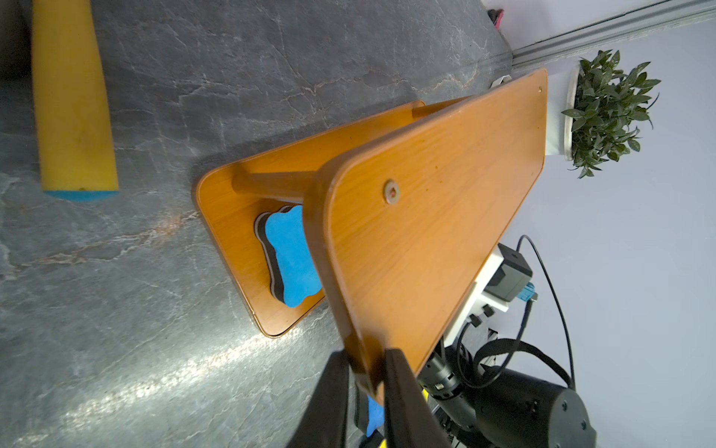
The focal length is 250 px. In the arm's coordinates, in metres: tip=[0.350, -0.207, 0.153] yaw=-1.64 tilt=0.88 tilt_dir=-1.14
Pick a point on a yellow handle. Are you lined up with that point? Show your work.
Yellow handle: pixel (75, 146)
Spot straight below the gripper: (233, 284)
Offset right in the picture: about -0.070 m
Offset up in the picture: about 0.080 m
Picture right, in the arm's axes = (cos(yaw), sin(yaw)) = (cos(-1.64), sin(-1.64)) = (-0.069, -0.998)
Picture up, in the arm's axes = (-sin(yaw), cos(yaw)) = (0.998, -0.069)
Move = offset right * picture right + offset up * picture up = -0.070 * (-0.069, -0.998) + 0.080 * (0.998, -0.069) = (0.085, 0.064) m
New position = tip + move = (0.350, -0.207) + (0.085, 0.064) = (0.435, -0.143) m
Length of the move = sqrt(0.085^2 + 0.064^2) = 0.106 m
Lined up (within 0.02 m)? 0.106 >= 0.02, so no
